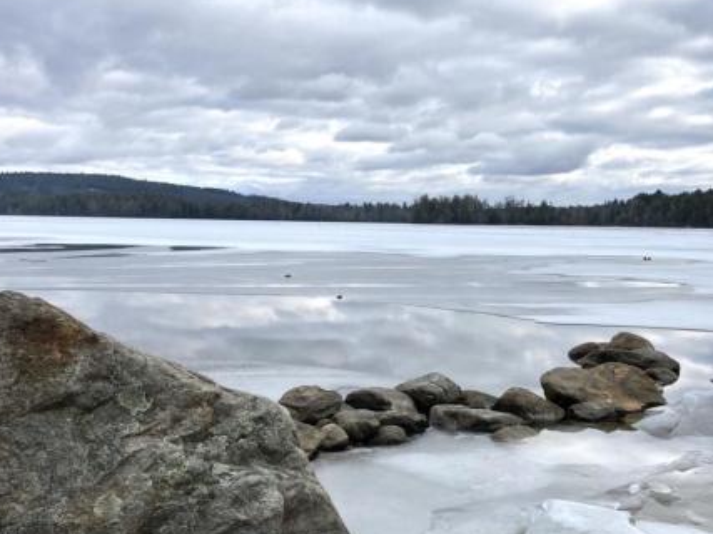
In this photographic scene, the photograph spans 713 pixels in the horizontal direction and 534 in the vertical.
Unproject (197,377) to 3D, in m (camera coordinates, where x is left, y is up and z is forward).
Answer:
(1.01, -0.71, 6.10)

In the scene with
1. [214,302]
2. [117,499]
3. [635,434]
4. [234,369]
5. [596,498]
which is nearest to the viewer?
[117,499]

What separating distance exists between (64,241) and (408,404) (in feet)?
164

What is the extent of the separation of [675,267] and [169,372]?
33329 millimetres

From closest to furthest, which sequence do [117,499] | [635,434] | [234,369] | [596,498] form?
[117,499]
[596,498]
[635,434]
[234,369]

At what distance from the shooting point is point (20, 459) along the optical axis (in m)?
5.24

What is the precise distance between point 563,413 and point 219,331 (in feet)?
24.0

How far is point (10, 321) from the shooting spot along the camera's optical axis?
5538 mm

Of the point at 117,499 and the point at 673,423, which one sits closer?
the point at 117,499

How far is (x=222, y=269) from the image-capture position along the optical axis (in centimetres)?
3211

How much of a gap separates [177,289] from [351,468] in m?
15.7

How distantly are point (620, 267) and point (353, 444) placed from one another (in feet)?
94.6

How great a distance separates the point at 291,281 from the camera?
26.7 metres

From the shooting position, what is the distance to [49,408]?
17.9 feet

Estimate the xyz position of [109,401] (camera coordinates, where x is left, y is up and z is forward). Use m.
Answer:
(1.44, -0.78, 5.61)

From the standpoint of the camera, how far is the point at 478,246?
2319 inches

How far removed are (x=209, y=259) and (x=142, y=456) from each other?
33783 mm

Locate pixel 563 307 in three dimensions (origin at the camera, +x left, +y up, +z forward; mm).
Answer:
(-4461, -882, 20338)

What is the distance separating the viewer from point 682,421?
10.0 metres

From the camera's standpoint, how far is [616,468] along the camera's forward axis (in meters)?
8.19

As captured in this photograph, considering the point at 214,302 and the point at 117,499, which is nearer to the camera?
the point at 117,499

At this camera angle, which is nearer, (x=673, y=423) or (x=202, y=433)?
(x=202, y=433)

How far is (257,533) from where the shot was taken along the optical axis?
5.44 m
